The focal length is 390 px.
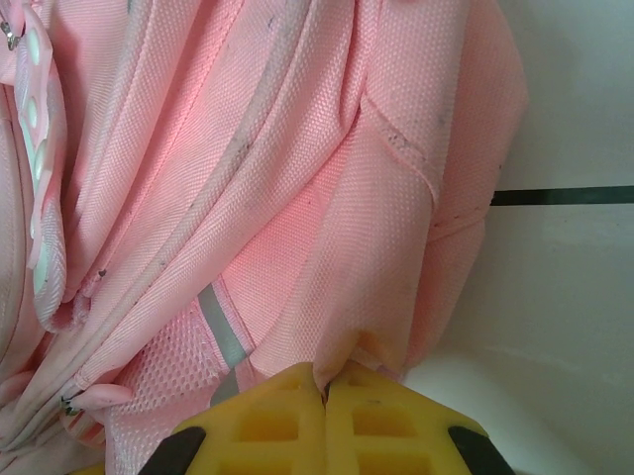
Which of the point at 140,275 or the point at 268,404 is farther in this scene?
the point at 140,275

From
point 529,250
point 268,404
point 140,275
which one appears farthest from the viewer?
point 140,275

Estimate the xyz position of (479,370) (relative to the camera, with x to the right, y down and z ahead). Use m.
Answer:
(0.042, 0.033, 0.100)

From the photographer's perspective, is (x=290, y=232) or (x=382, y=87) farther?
(x=290, y=232)

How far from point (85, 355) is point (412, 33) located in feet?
0.485

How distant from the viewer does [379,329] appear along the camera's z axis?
0.088 meters

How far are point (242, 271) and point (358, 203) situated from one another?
5.1 cm

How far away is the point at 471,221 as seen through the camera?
98mm

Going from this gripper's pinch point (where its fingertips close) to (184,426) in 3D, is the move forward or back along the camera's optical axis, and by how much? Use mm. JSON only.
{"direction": "back", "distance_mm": 28}

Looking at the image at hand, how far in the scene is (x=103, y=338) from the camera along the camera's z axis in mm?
137

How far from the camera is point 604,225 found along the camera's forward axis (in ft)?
0.284

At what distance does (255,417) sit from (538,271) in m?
0.073

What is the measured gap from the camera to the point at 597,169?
0.089 meters

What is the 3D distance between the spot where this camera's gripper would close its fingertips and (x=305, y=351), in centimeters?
1.0

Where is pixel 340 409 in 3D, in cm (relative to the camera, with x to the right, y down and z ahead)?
(0.4, 2.9, 6.8)

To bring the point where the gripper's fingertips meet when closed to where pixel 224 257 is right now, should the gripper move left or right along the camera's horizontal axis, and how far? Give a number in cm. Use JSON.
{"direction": "left", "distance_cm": 3.0}

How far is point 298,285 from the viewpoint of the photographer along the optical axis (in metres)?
0.102

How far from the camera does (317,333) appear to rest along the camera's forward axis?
96mm

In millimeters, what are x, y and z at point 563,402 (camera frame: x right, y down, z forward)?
(56, 36, 88)

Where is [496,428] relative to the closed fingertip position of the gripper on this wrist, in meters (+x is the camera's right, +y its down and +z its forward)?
(0.042, 0.012, 0.002)

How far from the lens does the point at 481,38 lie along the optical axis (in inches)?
3.55

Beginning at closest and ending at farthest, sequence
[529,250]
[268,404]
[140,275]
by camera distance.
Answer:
[268,404], [529,250], [140,275]

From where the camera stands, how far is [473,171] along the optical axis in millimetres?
96

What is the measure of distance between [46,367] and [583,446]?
181 mm

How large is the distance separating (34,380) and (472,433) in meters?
0.173

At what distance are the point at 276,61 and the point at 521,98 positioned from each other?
60mm

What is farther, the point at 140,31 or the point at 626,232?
the point at 140,31
